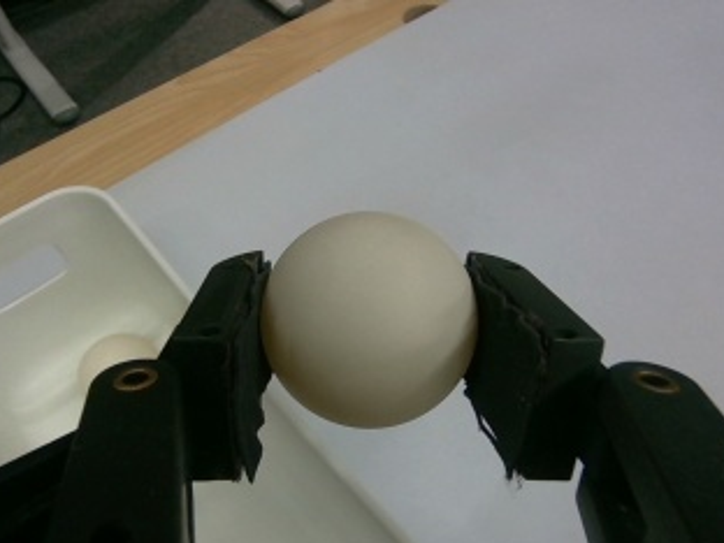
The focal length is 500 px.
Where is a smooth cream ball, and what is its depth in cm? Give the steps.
Location: (367, 316)
Opposite edges: (368, 212), (368, 425)
Apparent span = 425 − 212 = 213 px
Real span ≈ 3.9 cm
Depth = focal length × real span ÷ apparent span = 500 × 3.9 ÷ 213 = 9.2 cm
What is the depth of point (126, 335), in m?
0.247
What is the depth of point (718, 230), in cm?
31.5
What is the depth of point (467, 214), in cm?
32.2
